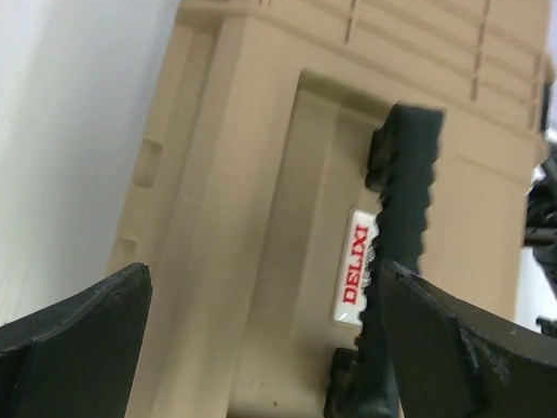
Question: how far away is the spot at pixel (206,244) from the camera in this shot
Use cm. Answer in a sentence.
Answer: I'd estimate 17.8 centimeters.

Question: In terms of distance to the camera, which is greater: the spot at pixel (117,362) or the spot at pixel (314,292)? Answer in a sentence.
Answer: My answer is the spot at pixel (314,292).

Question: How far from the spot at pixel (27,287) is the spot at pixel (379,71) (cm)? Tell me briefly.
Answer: Around 30.7 centimeters.

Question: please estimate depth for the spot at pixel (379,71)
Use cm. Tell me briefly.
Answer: 22.8 centimeters, roughly.

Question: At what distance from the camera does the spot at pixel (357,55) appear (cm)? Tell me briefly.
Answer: Looks like 22.4 centimeters.

